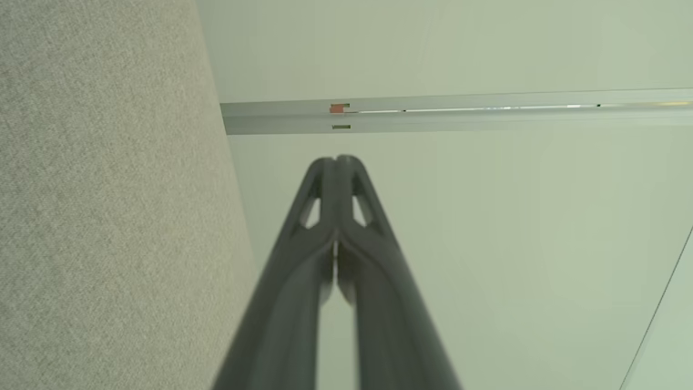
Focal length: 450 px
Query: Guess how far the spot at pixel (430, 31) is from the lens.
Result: 703mm
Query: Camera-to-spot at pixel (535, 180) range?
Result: 868mm
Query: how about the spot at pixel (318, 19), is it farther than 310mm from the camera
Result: yes
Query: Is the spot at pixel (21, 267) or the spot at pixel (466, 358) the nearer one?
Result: the spot at pixel (21, 267)
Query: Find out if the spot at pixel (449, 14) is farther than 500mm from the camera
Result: yes
